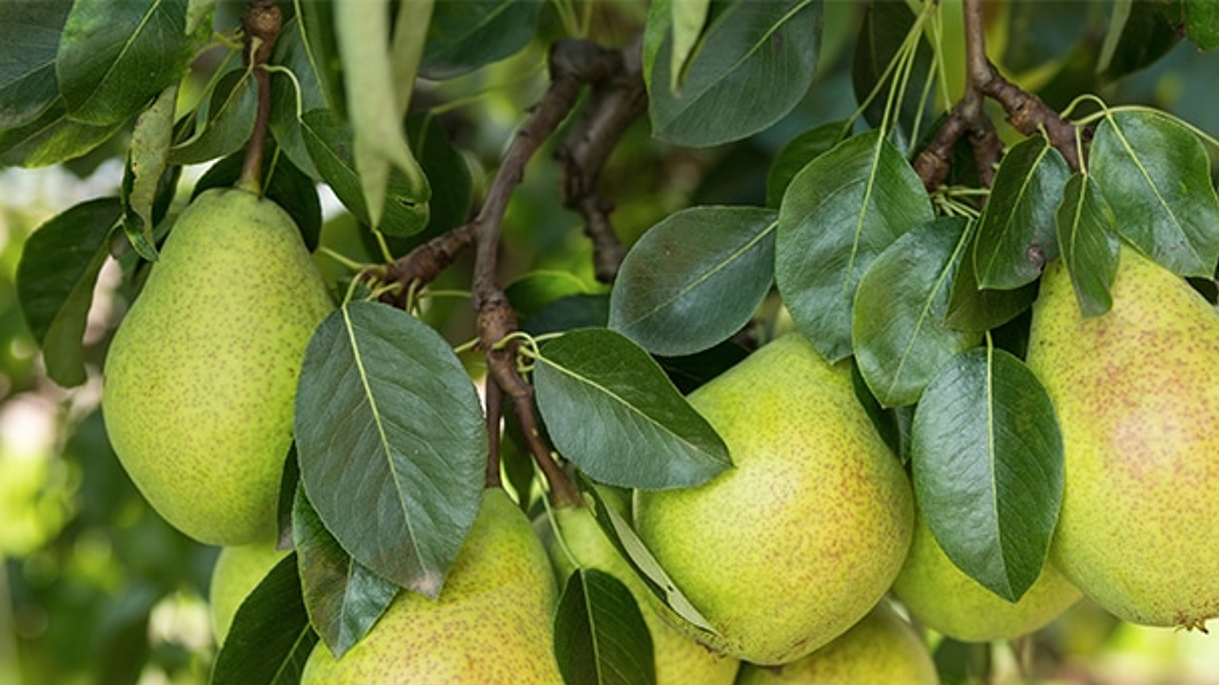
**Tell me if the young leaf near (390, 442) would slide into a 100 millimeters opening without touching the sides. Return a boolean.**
true

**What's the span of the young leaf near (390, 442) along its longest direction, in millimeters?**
77 millimeters

